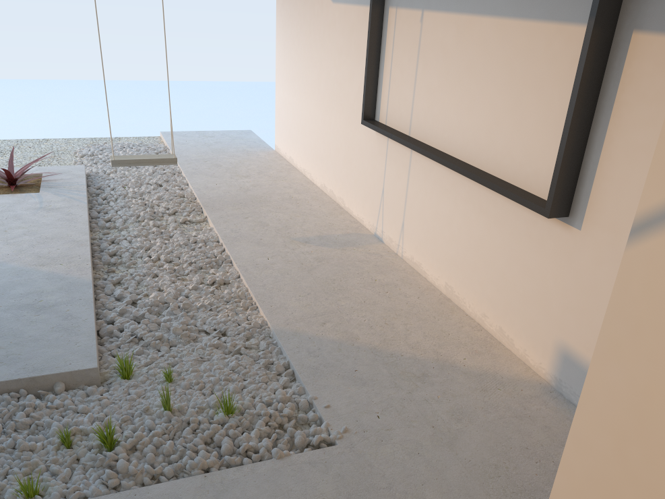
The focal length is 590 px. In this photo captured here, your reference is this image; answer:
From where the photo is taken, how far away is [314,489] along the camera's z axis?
6.53 ft

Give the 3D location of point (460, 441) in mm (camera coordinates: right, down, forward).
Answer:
(502, 749, 2266)

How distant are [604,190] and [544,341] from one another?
749 mm

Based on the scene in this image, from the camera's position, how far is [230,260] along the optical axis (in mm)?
3819

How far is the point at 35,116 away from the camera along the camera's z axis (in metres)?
10.9

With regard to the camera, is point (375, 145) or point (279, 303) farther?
point (375, 145)

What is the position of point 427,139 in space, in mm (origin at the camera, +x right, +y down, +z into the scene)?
(547, -630, 3502)

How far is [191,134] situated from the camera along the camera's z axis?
7.05m

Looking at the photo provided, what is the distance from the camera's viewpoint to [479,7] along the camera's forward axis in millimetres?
2963

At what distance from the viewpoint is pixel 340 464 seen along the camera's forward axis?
2113 millimetres

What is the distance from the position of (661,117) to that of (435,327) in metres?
1.46

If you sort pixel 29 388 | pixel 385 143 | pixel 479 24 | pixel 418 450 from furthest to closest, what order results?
pixel 385 143 > pixel 479 24 > pixel 29 388 > pixel 418 450

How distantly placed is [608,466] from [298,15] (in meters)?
4.97

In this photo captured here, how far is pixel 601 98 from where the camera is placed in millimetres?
2315

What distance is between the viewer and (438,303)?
3.37 m

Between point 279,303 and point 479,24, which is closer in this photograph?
point 479,24

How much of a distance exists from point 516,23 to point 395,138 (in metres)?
1.11

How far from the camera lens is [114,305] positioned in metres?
3.14

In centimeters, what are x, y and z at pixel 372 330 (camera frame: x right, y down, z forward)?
(21, 42, 304)

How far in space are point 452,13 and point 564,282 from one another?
60.2 inches

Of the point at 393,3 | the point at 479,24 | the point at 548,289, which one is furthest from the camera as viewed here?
the point at 393,3

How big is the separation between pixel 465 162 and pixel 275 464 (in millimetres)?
1847

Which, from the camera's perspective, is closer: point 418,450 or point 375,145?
point 418,450
